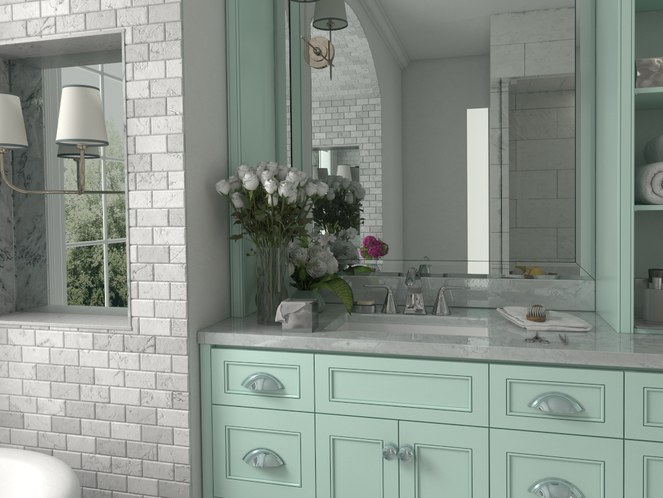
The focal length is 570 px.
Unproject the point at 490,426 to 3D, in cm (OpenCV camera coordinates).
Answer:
(52, 66, 189)

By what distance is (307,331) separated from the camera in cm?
211

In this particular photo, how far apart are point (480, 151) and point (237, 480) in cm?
168

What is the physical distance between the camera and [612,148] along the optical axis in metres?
2.11

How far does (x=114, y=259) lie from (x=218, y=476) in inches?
37.5

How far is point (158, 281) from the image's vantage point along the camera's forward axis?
2.11 m

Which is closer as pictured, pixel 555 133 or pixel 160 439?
pixel 160 439

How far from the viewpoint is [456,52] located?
257cm

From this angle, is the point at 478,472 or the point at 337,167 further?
the point at 337,167

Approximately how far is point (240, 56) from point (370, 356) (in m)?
1.33

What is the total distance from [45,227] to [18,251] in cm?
18

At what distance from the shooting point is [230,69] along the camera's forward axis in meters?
2.39

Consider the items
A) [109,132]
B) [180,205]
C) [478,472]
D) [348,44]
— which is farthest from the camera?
[348,44]

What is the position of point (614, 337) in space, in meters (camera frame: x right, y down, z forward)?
(0.97, 0.39, 1.97)

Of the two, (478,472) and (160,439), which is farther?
(160,439)

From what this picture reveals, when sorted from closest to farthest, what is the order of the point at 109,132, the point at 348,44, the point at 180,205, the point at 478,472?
the point at 478,472
the point at 180,205
the point at 109,132
the point at 348,44

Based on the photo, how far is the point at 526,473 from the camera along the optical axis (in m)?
1.87

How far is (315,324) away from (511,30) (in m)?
1.53

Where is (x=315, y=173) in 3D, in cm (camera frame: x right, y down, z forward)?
(-8, -25, 276)

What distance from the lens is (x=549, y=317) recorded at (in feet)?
7.17

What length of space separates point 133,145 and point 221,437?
113 cm

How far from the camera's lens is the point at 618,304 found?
2.03 meters

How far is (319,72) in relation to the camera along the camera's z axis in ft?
9.00
